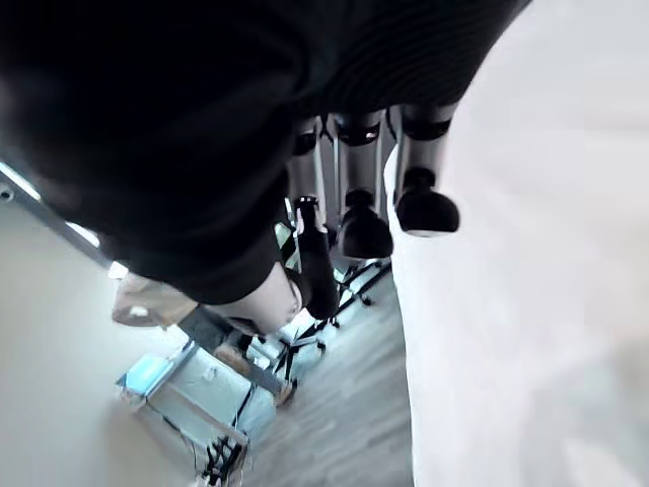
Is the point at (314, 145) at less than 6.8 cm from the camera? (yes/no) no
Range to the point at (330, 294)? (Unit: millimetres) 153 mm
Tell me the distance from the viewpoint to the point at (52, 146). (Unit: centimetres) 5.5 cm
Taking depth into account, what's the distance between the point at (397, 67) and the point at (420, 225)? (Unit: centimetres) 6.4 cm
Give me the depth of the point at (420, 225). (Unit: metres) 0.122 m
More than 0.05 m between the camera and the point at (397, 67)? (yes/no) yes
